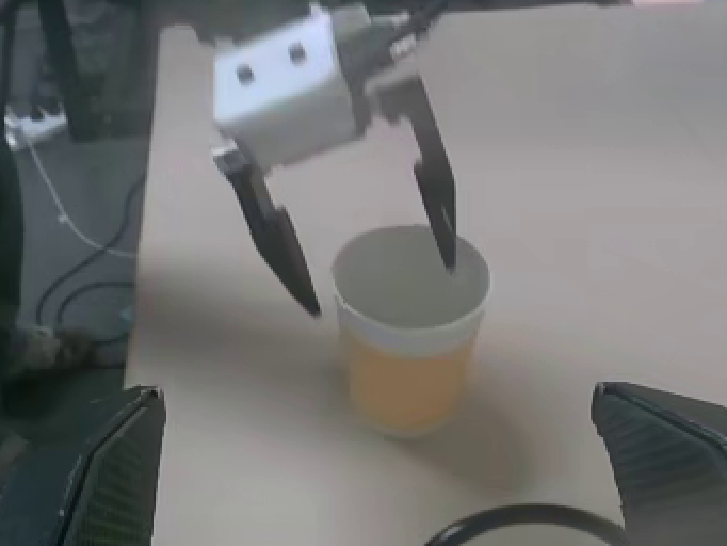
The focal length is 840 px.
Pixel 380,37 and pixel 163,193 differ in depth, and the closer of them is pixel 380,37.
From where the picture was taken, pixel 137,461 is about 88 mm away.
Between pixel 124,544 and pixel 455,331, the one that lies farther from the camera is pixel 455,331.
